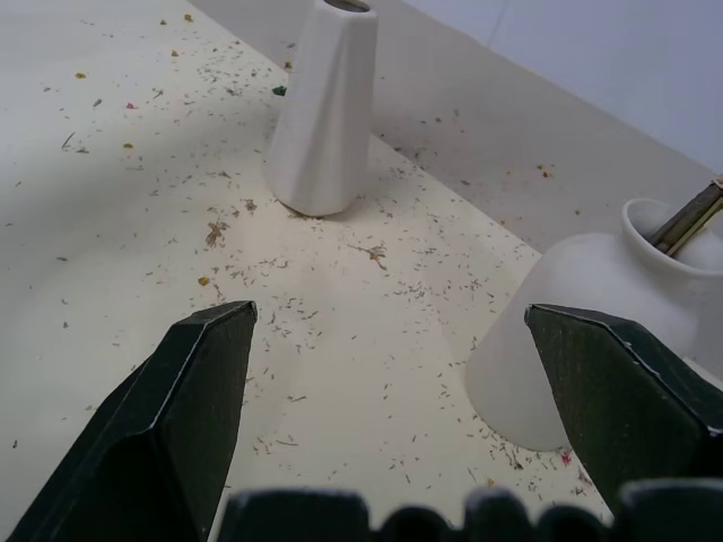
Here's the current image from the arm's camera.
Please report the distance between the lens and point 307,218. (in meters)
~0.341 meters.
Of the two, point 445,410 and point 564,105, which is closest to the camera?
Point 445,410.
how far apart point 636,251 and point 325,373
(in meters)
~0.166 meters.
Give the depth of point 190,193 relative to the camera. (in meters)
~0.329 meters.
